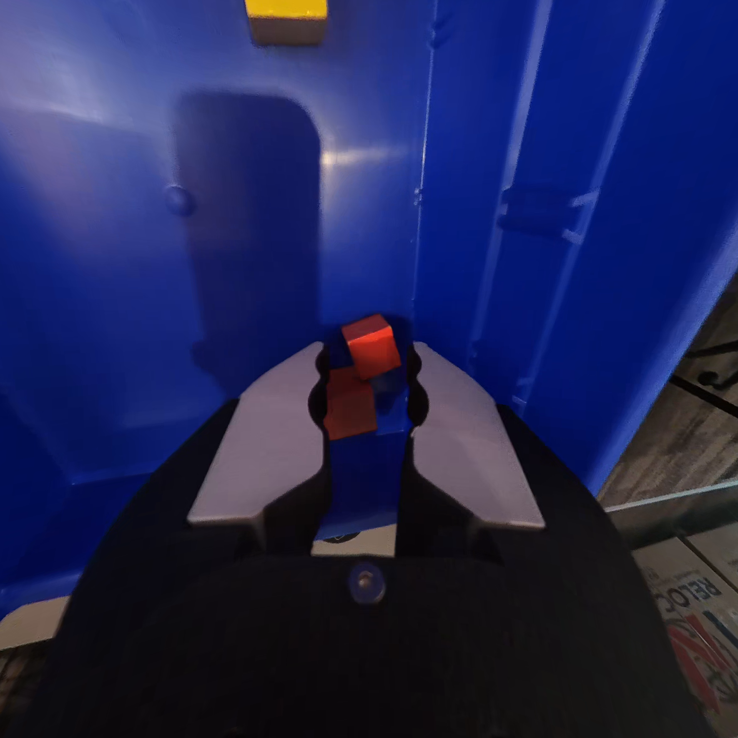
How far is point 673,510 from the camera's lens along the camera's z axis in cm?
226.0

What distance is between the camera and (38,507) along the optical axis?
0.470 ft

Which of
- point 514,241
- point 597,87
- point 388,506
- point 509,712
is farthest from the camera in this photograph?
point 388,506

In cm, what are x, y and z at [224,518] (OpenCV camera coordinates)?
(-2.9, 3.0, 6.2)

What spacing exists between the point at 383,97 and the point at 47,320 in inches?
5.96

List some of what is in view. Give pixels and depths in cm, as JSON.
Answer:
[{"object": "cardboard box", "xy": [702, 623], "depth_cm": 172.1}]

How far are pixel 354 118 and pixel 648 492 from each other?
284.1 centimetres

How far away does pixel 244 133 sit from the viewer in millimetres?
104

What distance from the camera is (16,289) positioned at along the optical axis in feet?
0.372

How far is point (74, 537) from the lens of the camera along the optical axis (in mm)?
143

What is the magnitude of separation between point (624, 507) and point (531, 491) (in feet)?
9.105

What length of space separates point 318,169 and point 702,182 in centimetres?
10.6

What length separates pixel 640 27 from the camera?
0.171 ft

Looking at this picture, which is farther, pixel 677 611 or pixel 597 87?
pixel 677 611

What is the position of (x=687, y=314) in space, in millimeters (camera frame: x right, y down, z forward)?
(55, -9, 53)

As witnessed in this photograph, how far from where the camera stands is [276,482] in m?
0.069

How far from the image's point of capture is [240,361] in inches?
5.80

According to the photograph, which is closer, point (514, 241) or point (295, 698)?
point (295, 698)
